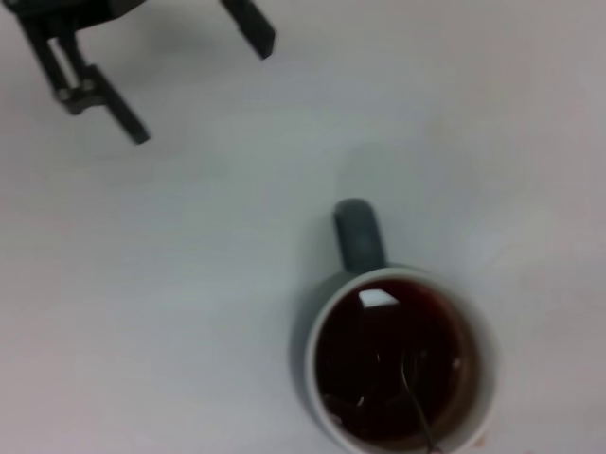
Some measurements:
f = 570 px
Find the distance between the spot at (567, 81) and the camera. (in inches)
13.5 inches
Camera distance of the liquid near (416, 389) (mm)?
300 millimetres
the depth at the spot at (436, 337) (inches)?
11.9 inches
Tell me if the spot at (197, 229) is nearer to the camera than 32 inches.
yes
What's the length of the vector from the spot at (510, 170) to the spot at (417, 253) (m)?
0.073 metres
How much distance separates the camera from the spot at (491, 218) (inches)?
12.9 inches
